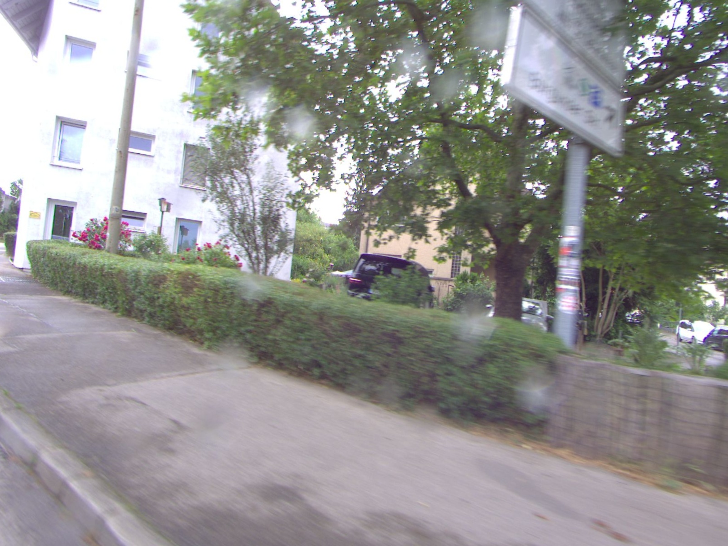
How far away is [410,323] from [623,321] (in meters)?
21.2

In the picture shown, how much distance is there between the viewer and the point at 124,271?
8373 mm

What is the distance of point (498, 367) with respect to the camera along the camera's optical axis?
414 cm

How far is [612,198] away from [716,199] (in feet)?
5.58

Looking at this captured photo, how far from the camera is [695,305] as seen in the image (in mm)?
9683

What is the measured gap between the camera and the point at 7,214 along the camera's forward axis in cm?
6906

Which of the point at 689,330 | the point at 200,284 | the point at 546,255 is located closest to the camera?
the point at 200,284

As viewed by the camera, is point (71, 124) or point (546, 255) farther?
point (546, 255)

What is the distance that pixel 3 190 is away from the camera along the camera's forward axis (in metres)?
66.3

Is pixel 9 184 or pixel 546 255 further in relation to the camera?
pixel 9 184

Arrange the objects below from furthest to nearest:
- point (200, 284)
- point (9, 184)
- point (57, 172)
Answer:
point (9, 184) → point (57, 172) → point (200, 284)

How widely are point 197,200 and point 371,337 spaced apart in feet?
47.1

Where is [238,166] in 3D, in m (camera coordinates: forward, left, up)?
(10.33, 2.80, 2.29)

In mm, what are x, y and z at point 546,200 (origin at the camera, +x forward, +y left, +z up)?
(6663, -2759, 1049)

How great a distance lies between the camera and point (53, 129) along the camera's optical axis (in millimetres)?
16060

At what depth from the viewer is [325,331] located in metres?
5.18

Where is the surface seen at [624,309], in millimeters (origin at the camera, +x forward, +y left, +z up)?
(21397, -12904, -1742)

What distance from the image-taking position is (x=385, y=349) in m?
4.65

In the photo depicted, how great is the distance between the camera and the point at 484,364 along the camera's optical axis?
4.17 meters

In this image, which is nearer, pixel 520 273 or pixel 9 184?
pixel 520 273

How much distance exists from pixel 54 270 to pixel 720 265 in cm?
1366

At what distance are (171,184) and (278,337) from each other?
44.4 ft

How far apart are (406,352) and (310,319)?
131cm
